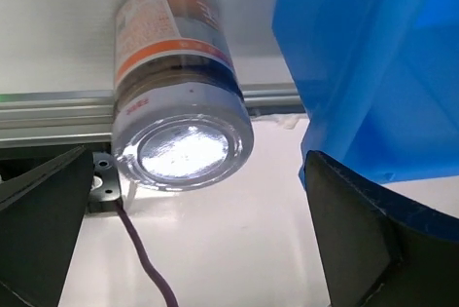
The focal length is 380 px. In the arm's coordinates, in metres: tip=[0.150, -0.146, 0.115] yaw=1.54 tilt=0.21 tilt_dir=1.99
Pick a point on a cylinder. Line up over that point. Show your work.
Cylinder: at (182, 131)
Going straight down, the gripper lands at: (193, 139)
Error right in the picture ≈ -0.004 m
Error up in the picture ≈ 0.006 m
Picture right, in the arm's axes = (cos(yaw), sin(yaw)) = (cos(1.54), sin(1.54)) = (0.031, 1.000)
Picture up, in the arm's axes = (-sin(yaw), cos(yaw)) = (-1.000, 0.031)
Move = error right × picture right + error up × picture up = -0.004 × (0.031, 1.000) + 0.006 × (-1.000, 0.031) = (-0.006, -0.004) m
Target = tip + move = (0.150, -0.146) + (-0.006, -0.004) = (0.144, -0.150) m
Length of the move = √((-0.006)² + (-0.004)²) = 0.007 m
Lined up before the move (within 0.02 m)? 0.007 < 0.02, so yes
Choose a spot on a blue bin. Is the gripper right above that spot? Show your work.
Blue bin: at (403, 13)
Going straight down, the gripper lands at: (193, 139)
Error right in the picture ≈ 0.057 m
Error up in the picture ≈ 0.064 m
Picture right, in the arm's axes = (cos(yaw), sin(yaw)) = (cos(1.54), sin(1.54)) = (0.031, 1.000)
Picture up, in the arm's axes = (-sin(yaw), cos(yaw)) = (-1.000, 0.031)
Move = error right × picture right + error up × picture up = 0.057 × (0.031, 1.000) + 0.064 × (-1.000, 0.031) = (-0.062, 0.059) m
Target = tip + move = (0.150, -0.146) + (-0.062, 0.059) = (0.088, -0.087) m
Length of the move = √((-0.062)² + 0.059²) = 0.086 m
Lined up (within 0.02 m)? 0.086 ≥ 0.02, so no
